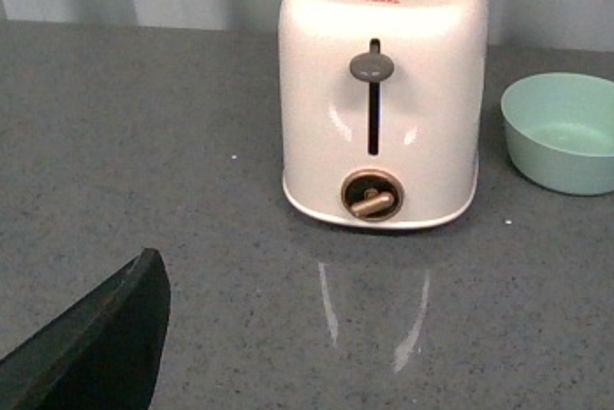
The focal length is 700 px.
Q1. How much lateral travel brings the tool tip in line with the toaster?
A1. The horizontal offset in the image from the tool tip to the toaster is 0.3 in left.

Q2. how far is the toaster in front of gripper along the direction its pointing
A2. In the pointing direction, the distance still to close between the jaws and the toaster is 10.5 in.

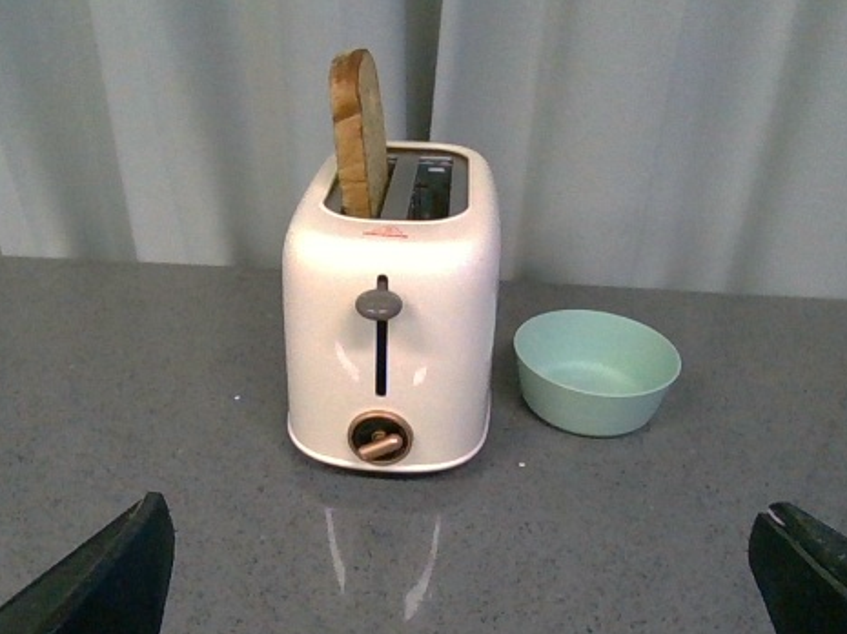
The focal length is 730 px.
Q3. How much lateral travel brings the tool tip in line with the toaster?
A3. The horizontal offset in the image from the tool tip to the toaster is 0.4 in left.

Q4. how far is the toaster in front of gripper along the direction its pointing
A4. In the pointing direction, the distance still to close between the jaws and the toaster is 10.4 in.

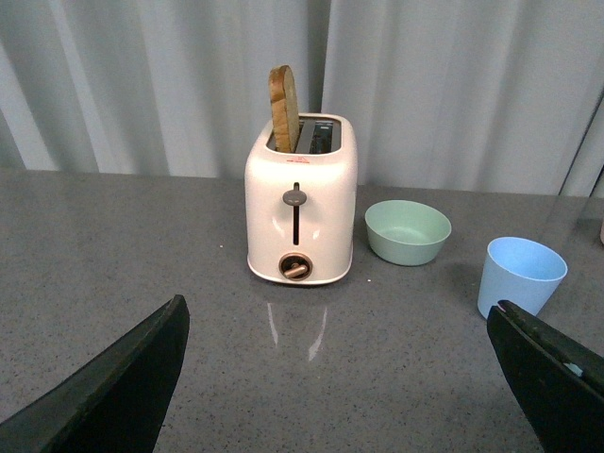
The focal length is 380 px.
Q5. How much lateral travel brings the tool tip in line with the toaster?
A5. The horizontal offset in the image from the tool tip to the toaster is 0.4 in left.

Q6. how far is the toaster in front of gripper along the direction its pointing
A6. In the pointing direction, the distance still to close between the jaws and the toaster is 10.4 in.

